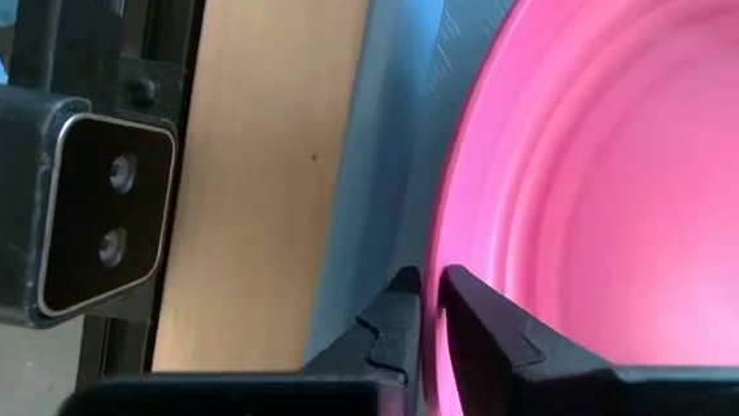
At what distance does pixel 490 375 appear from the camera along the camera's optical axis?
0.068 meters

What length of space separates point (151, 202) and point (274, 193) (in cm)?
3.4

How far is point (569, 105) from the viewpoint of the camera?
112mm

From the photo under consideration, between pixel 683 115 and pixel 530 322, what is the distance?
0.300 ft

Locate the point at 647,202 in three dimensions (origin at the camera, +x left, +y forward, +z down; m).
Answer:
(-0.083, 0.119, -0.002)

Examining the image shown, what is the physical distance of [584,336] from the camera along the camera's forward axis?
12.2 cm

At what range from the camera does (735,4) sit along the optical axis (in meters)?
0.113

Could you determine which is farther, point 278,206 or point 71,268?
point 278,206

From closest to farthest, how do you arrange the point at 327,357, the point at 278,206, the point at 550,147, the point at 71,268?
the point at 327,357 < the point at 71,268 < the point at 550,147 < the point at 278,206

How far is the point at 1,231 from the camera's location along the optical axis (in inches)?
3.17

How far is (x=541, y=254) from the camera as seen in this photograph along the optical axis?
0.392 feet

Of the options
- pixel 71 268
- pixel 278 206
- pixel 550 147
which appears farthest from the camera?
pixel 278 206

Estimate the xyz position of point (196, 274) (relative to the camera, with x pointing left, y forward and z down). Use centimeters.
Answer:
(5.5, 13.7, 2.1)

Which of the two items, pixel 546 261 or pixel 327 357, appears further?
pixel 546 261

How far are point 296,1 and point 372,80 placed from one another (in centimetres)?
3.4

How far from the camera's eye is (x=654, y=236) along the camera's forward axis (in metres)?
0.120

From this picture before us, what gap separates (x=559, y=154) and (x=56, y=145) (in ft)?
0.385

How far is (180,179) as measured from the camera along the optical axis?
5.24 inches

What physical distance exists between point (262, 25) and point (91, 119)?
61mm

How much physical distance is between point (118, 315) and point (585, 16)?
0.522 ft

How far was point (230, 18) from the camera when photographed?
0.425 feet

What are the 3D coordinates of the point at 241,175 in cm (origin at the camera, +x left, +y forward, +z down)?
(4.0, 13.4, -1.0)
